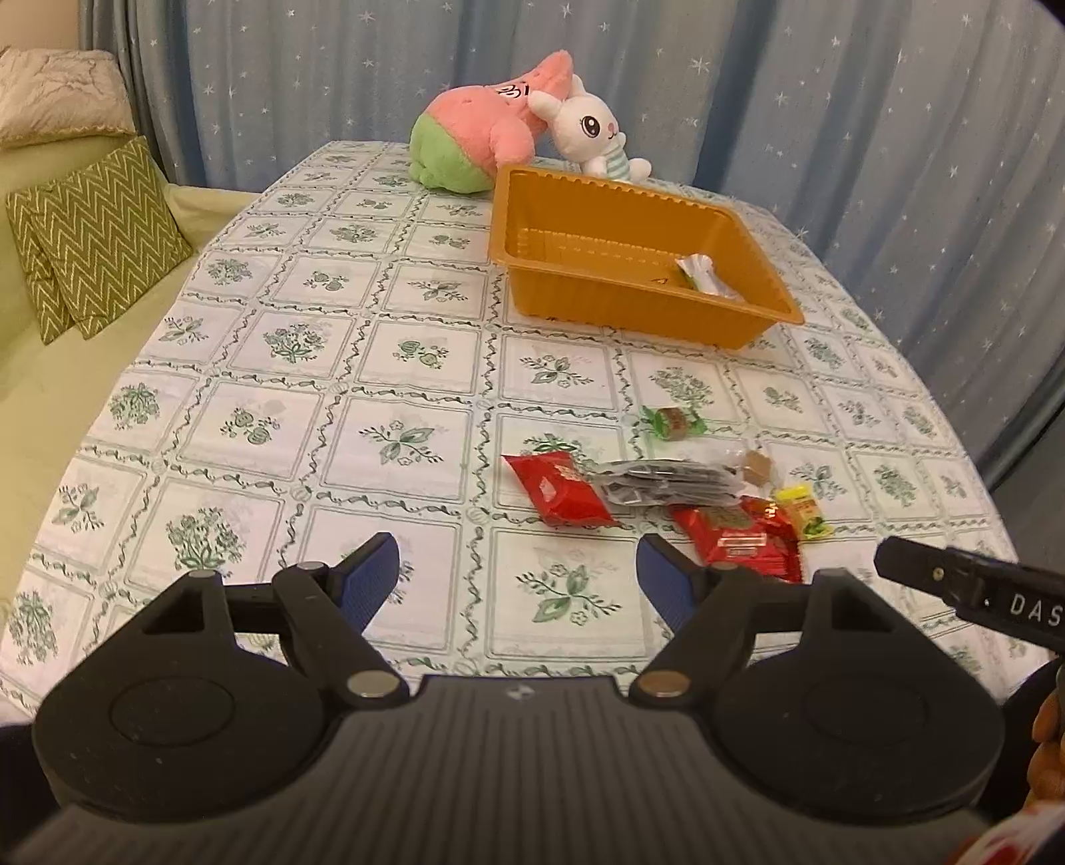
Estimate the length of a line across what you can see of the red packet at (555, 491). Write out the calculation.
Physical size ≈ 2.9 cm
Opposite edges: (535, 505), (580, 476)
Size in the image = √((580 − 535)² + (505 − 476)²) = 54 px
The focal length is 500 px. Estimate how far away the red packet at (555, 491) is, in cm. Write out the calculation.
Distance from the camera = focal length × physical size / size in the image = 500 × 2.9 / 54 = 26.9 cm
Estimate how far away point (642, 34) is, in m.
0.651
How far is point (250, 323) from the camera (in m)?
0.356
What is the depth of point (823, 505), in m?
0.313
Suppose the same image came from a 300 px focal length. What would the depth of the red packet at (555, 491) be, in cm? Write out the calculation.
Distance from the camera = focal length × physical size / size in the image = 300 × 2.9 / 54 = 16.1 cm
